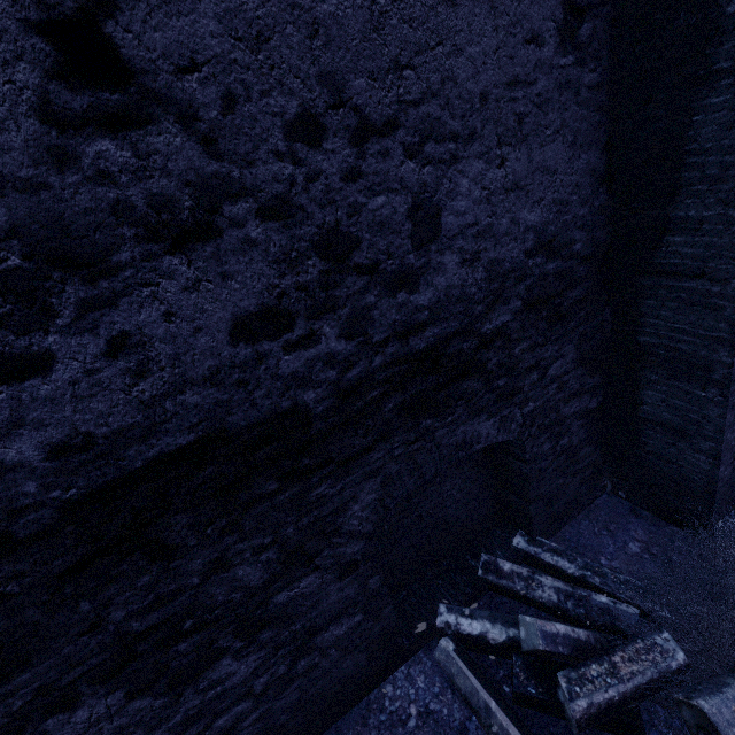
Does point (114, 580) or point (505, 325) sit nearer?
point (114, 580)

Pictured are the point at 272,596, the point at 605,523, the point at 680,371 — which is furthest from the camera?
the point at 605,523

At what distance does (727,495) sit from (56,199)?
4575 mm

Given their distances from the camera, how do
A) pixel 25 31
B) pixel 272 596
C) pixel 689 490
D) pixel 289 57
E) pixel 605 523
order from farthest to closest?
pixel 605 523, pixel 689 490, pixel 272 596, pixel 289 57, pixel 25 31

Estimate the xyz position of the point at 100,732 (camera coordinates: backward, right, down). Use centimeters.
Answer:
(-175, -128, 174)

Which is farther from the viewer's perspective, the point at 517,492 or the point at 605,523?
the point at 605,523

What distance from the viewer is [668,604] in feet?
8.03

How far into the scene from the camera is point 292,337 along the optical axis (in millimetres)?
1738

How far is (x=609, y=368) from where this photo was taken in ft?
10.5

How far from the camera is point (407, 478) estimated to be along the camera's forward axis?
2334 mm

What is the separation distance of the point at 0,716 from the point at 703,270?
430 centimetres

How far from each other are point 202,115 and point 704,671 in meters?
3.86

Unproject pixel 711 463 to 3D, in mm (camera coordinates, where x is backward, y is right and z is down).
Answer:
(-2775, 2598, 724)

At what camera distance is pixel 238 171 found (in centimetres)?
146

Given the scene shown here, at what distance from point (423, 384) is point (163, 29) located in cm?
188

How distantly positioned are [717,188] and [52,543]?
3804mm

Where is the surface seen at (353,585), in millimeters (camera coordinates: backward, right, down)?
(-2332, -91, 1381)

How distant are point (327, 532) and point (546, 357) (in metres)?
1.96

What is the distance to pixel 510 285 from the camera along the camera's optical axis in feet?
7.74

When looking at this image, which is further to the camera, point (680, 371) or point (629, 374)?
point (629, 374)

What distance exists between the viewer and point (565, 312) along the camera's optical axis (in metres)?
2.71

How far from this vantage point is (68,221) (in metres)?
1.25

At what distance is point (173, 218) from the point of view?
1396 millimetres
